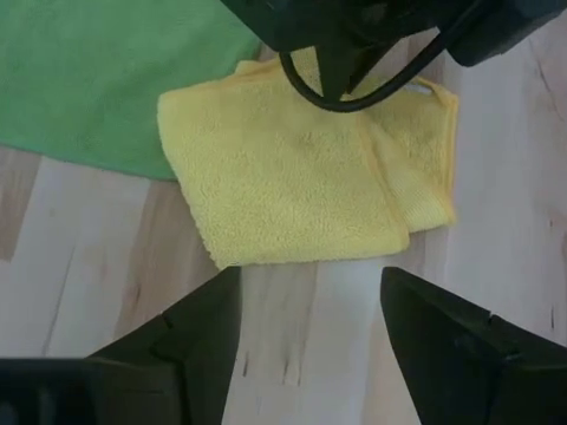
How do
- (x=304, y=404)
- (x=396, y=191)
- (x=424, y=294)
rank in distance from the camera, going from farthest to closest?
(x=396, y=191) > (x=304, y=404) > (x=424, y=294)

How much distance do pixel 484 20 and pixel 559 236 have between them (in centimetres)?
18.1

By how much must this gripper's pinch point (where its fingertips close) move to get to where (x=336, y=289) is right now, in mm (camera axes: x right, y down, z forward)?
(28, 34, 157)

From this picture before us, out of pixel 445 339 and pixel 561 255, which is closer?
pixel 445 339

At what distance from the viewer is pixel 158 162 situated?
28.1cm

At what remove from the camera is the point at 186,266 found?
10.62 inches

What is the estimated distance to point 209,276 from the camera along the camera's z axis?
26.8 cm

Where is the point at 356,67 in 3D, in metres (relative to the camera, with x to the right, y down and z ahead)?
(0.044, -0.089, 0.236)

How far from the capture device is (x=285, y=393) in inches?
9.99

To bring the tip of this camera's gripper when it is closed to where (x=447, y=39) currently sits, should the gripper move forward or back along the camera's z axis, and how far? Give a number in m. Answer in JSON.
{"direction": "forward", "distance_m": 0.066}

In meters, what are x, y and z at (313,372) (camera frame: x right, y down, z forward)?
(0.020, 0.107, 0.256)

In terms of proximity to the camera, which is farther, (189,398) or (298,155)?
(298,155)

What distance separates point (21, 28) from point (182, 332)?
0.350m

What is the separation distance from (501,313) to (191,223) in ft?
0.732

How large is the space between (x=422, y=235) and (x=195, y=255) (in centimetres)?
16.1

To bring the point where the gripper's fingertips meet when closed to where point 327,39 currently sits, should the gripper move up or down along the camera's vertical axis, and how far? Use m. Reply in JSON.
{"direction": "up", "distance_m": 0.094}

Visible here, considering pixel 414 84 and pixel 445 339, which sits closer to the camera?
pixel 445 339

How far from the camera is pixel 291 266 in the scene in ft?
0.882

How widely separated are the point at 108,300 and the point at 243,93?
0.174 meters

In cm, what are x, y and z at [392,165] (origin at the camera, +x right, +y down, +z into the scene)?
(7.9, -3.4, 28.0)

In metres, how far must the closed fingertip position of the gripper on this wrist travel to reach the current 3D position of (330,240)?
0.161

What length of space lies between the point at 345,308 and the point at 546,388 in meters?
0.218

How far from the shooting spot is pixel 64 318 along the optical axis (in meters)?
0.263

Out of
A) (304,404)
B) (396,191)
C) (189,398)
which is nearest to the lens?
(189,398)

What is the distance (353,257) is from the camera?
0.267 meters

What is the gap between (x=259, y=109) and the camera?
0.887 ft

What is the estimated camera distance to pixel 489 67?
296 millimetres
